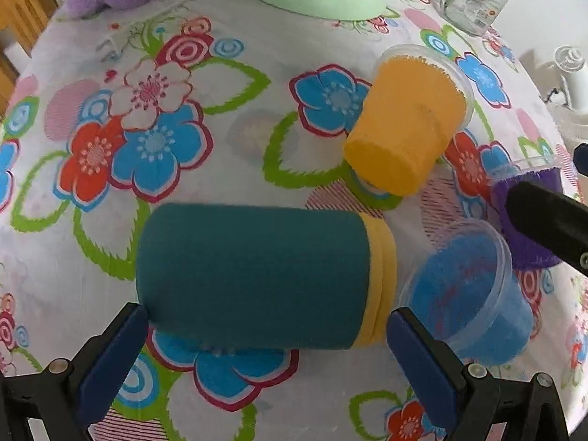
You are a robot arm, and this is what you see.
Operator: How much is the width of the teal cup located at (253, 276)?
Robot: It's about 0.065 m across.
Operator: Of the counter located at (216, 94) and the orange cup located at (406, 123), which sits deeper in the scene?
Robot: I think the counter.
